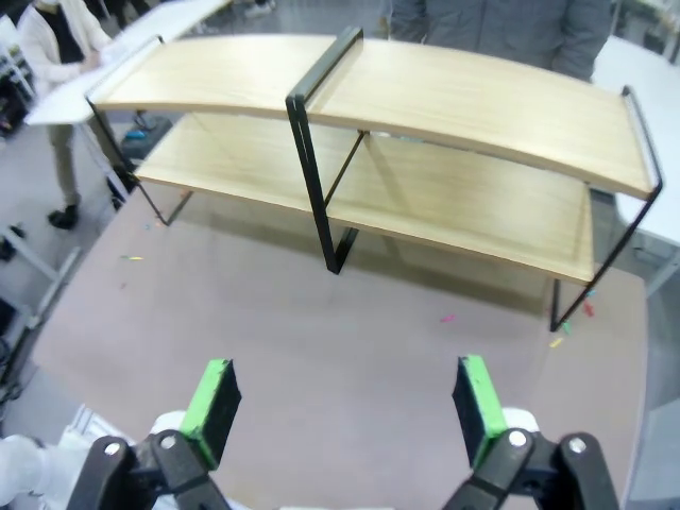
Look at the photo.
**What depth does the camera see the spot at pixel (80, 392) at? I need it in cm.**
about 59.9 cm

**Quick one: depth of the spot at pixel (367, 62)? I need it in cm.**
about 44.8 cm

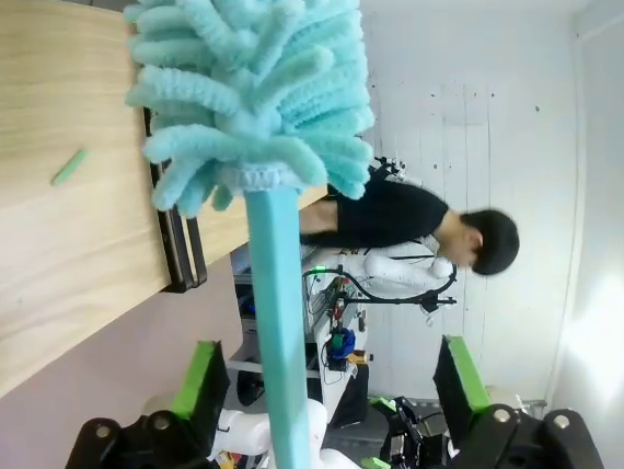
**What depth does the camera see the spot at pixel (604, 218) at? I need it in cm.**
about 232.2 cm

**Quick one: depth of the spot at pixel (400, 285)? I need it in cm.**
about 190.2 cm

